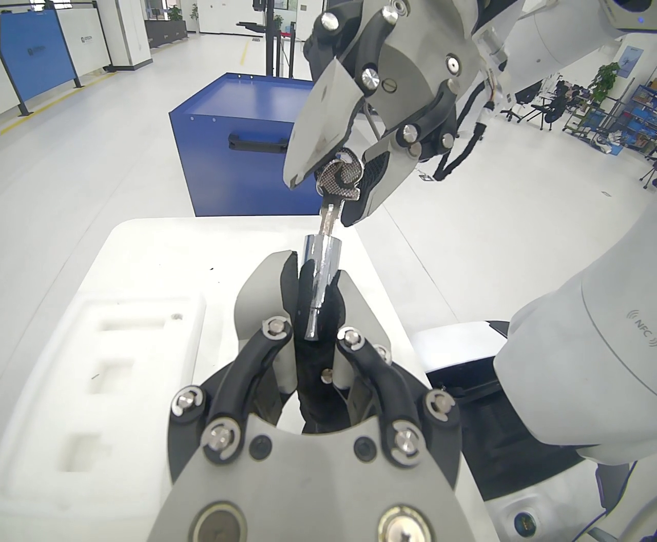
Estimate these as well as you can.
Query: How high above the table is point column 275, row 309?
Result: It's 29.4 cm up.
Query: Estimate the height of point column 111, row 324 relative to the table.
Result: It's 2.6 cm up.
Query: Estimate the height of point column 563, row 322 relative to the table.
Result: It's 16.4 cm up.
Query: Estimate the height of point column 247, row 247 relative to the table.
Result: Its height is 0.0 cm.
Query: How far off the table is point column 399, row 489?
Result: It's 31.1 cm up.
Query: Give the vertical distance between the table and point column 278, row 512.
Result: It's 30.9 cm up.
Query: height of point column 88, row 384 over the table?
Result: Its height is 2.4 cm.
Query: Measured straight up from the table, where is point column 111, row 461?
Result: It's 2.7 cm up.
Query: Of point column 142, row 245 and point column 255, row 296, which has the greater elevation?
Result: Point column 255, row 296 is higher.
